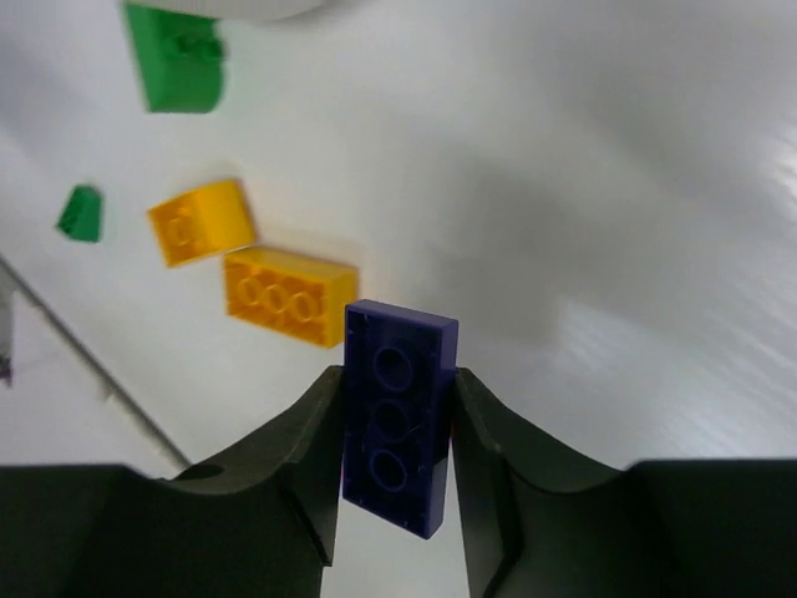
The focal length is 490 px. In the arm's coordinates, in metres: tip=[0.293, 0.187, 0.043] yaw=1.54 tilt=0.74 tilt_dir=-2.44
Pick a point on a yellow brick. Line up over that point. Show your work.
Yellow brick: pixel (289, 293)
Where the gripper would land: (398, 376)
Gap right in the image ≈ -0.080 m
Gap up in the image ≈ 0.003 m
Image right, in the arm's axes = (cos(yaw), sin(yaw)) = (cos(1.54), sin(1.54)) = (0.031, 1.000)
Image up, in the arm's axes = (-sin(yaw), cos(yaw)) = (-1.000, 0.031)
Move = gap right · image right + gap up · image up = -0.080 · (0.031, 1.000) + 0.003 · (-1.000, 0.031) = (-0.005, -0.080) m
Goal = tip + move = (0.293, 0.187) + (-0.005, -0.080) = (0.288, 0.107) m
Length of the move = √((-0.005)² + (-0.080)²) = 0.080 m
Lined up before the move (within 0.02 m)? 0.080 ≥ 0.02, so no
